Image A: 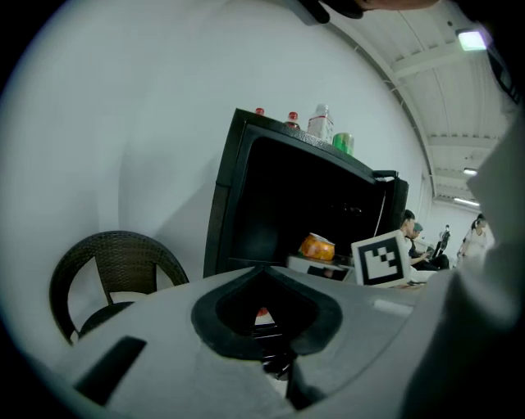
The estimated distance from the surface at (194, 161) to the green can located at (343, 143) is five hundred fifty-seven millimetres.
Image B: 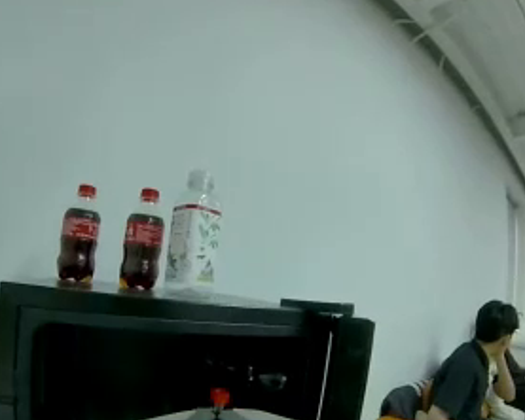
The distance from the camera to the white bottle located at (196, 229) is three hundred seventy-five millimetres.
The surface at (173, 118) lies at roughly seven hundred forty millimetres from the camera.
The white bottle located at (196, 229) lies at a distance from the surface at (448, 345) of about one thousand eight hundred seventy-four millimetres.
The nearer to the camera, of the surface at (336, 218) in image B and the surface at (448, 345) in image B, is the surface at (336, 218) in image B.
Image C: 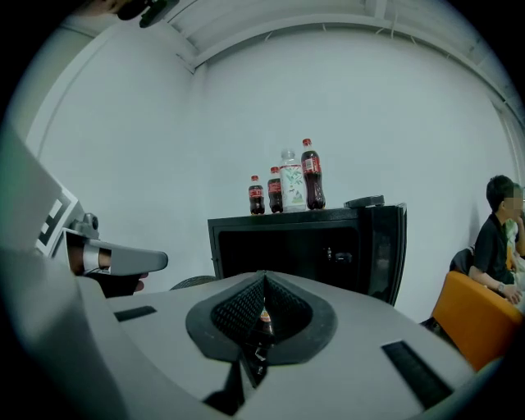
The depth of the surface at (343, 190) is five hundred forty-nine millimetres.
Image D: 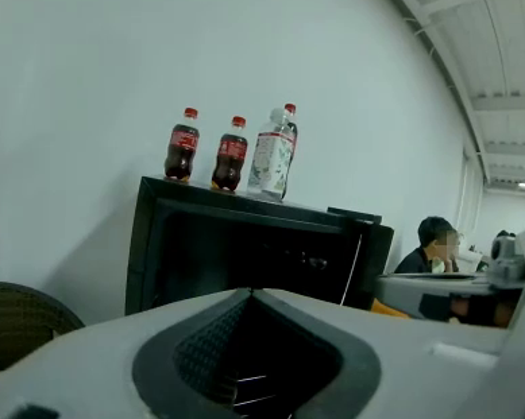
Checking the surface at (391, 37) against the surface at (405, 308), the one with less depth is the surface at (405, 308).
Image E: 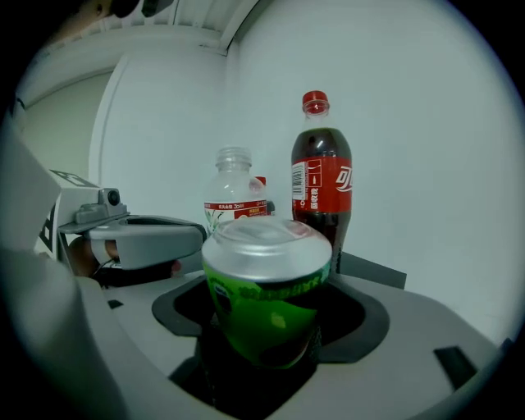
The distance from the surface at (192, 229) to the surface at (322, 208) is one hundred fifteen millimetres.
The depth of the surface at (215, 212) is one hundred sixteen millimetres.
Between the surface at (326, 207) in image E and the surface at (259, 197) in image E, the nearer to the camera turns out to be the surface at (326, 207) in image E.
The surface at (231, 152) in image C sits seven hundred fifty-five millimetres from the camera.
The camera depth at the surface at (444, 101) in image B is one thousand nine hundred one millimetres.
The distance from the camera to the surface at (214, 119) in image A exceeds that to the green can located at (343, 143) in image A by one hundred seventy-six millimetres.
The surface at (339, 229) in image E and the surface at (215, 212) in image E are one hundred twenty-two millimetres apart.
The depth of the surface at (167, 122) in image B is seven hundred twenty-nine millimetres.
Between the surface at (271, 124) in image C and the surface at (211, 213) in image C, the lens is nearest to the surface at (271, 124) in image C.
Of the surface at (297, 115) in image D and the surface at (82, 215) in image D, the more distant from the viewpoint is the surface at (297, 115) in image D.
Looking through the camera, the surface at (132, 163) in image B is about six hundred fifty-six millimetres away.
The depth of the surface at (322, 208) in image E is ninety-nine millimetres.
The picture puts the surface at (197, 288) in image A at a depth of sixty-seven millimetres.
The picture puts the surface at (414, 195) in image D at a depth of one thousand four hundred forty-three millimetres.
